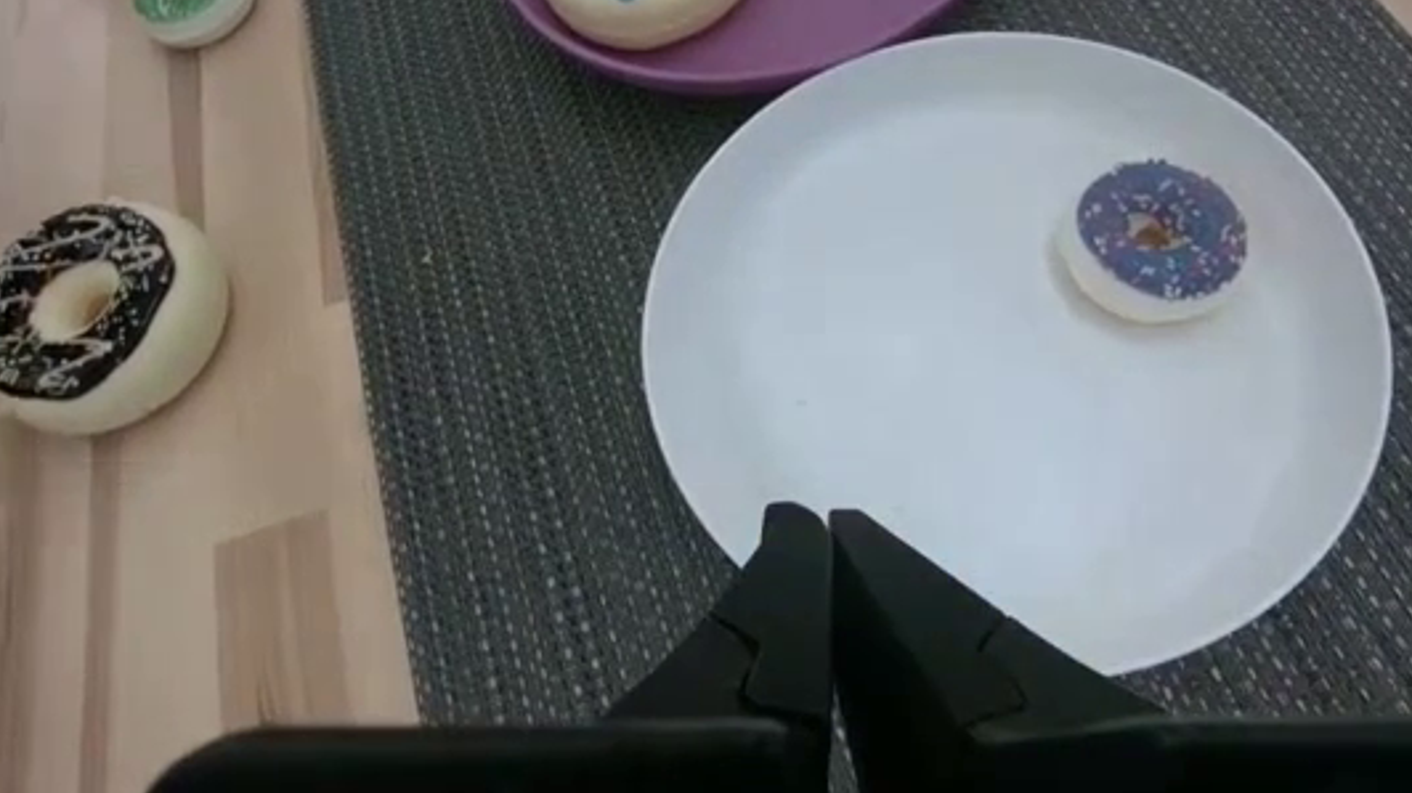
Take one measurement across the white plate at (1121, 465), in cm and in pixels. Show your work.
True size ≈ 19.4 cm
Edges: (671, 228), (1380, 441)
Apparent size = √((1380 − 671)² + (441 − 228)²) = 740 px
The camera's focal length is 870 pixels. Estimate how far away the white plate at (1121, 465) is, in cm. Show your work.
Distance = focal length × true size / apparent size = 870 × 19.4 / 740 = 22.8 cm
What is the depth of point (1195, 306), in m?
0.234
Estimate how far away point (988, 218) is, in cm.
26.8
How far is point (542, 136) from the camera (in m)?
0.315
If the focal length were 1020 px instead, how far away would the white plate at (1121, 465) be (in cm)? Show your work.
Distance = focal length × true size / apparent size = 1020 × 19.4 / 740 = 26.7 cm
